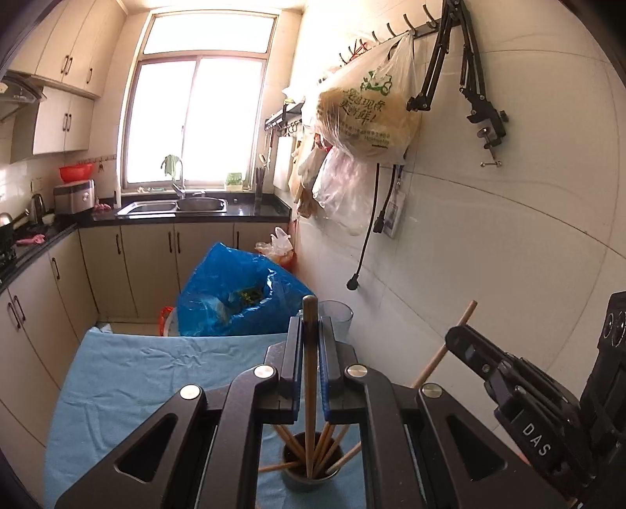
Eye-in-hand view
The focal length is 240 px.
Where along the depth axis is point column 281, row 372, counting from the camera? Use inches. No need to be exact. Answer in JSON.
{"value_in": 3}
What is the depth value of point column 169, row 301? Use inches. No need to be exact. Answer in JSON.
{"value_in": 55}
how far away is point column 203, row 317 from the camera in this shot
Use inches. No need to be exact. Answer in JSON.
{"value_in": 28}
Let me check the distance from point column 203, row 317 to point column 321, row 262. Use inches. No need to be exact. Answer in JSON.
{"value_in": 21}
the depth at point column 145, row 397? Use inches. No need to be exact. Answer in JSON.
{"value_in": 13}
